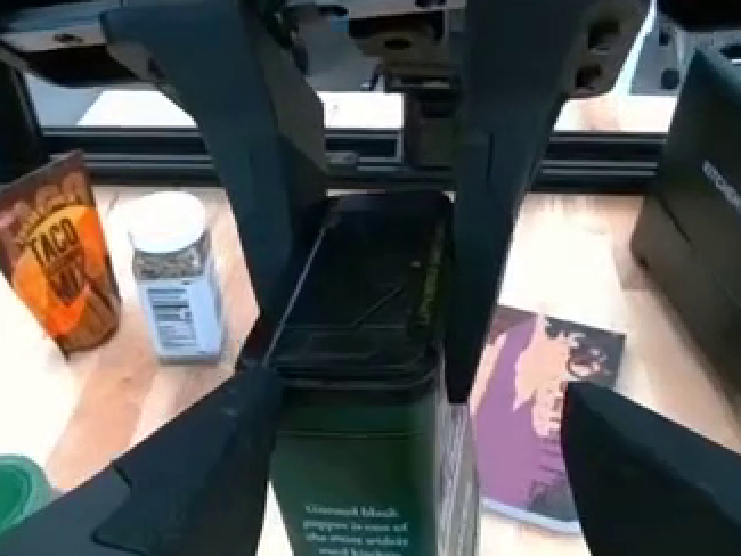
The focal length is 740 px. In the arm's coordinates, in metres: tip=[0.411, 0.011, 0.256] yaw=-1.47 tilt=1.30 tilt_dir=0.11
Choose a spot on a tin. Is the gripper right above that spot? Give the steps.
Tin: at (377, 465)
Going straight down, the gripper lands at: (424, 408)
Gap right in the image ≈ -0.007 m
Gap up in the image ≈ -0.004 m
Image right, in the arm's axes = (cos(yaw), sin(yaw)) = (cos(-1.47), sin(-1.47)) = (0.101, -0.995)
Image up, in the arm's axes = (-sin(yaw), cos(yaw)) = (0.995, 0.101)
Move = gap right × image right + gap up × image up = -0.007 × (0.101, -0.995) + (-0.004) × (0.995, 0.101) = (-0.005, 0.007) m
Goal = tip + move = (0.411, 0.011) + (-0.005, 0.007) = (0.406, 0.018) m
Length of the move = √((-0.005)² + 0.007²) = 0.009 m
Lined up (within 0.02 m)? 0.009 < 0.02, so yes
